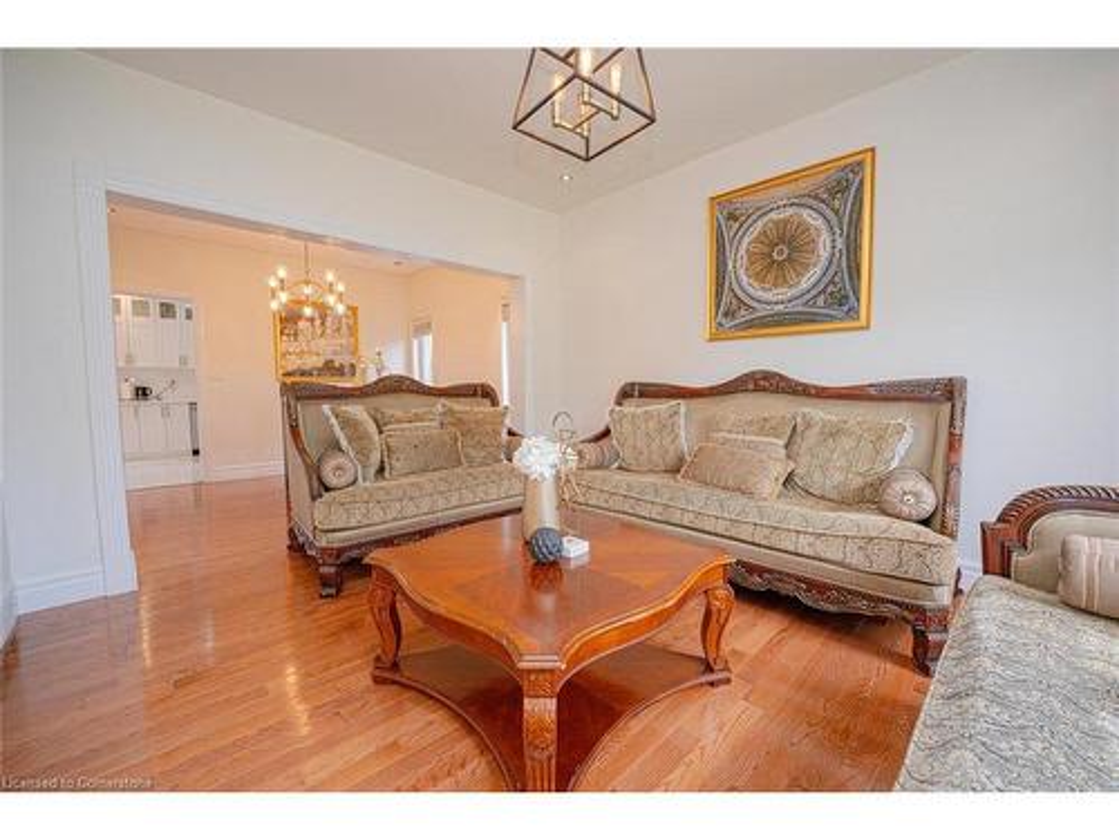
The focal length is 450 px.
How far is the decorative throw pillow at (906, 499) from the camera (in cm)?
194.7
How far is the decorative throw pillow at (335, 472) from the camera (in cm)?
250.8
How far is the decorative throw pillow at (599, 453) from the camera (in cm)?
315.7
